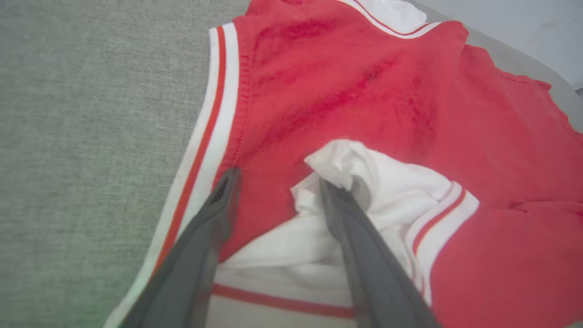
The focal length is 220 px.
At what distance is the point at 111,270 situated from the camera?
0.079 meters

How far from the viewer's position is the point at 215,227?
0.074 m

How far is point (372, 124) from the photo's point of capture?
5.64 inches

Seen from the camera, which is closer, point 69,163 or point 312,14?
point 69,163

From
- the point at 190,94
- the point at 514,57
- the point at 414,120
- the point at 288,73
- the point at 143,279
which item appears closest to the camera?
the point at 143,279

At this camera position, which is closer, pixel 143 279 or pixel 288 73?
pixel 143 279

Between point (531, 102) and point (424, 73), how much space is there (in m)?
0.168

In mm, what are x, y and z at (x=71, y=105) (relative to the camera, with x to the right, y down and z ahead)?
(-97, -22, 95)

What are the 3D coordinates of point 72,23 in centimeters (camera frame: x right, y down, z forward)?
(-11.4, -6.9, 11.0)

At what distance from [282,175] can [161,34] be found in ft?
0.340

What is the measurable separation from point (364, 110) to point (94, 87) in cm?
14.6

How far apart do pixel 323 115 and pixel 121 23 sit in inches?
4.83

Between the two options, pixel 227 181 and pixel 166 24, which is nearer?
pixel 227 181

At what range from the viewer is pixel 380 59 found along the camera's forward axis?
0.529 ft

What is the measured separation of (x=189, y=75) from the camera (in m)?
0.117

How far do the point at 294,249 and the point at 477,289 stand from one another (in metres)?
0.109

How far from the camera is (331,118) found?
13.4cm

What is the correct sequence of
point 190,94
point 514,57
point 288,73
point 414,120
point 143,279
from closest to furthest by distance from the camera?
1. point 143,279
2. point 190,94
3. point 288,73
4. point 414,120
5. point 514,57

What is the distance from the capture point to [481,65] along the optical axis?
8.65 inches

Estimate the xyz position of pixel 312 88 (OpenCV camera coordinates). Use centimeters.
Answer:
(1.3, -4.0, 13.3)

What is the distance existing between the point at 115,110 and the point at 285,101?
8.2cm

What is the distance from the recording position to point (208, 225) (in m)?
0.073

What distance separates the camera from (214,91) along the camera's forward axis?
0.116 m
